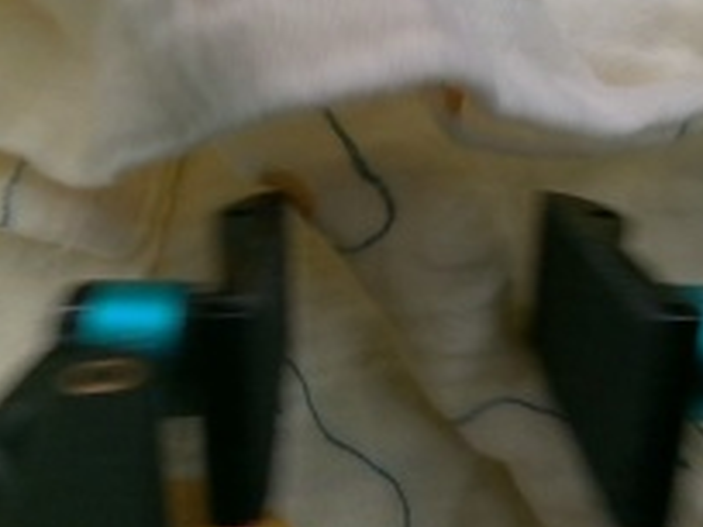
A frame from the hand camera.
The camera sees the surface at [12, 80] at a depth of 10.9 cm.
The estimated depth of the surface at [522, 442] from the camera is 9.8 cm.
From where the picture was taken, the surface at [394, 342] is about 10.8 cm away.
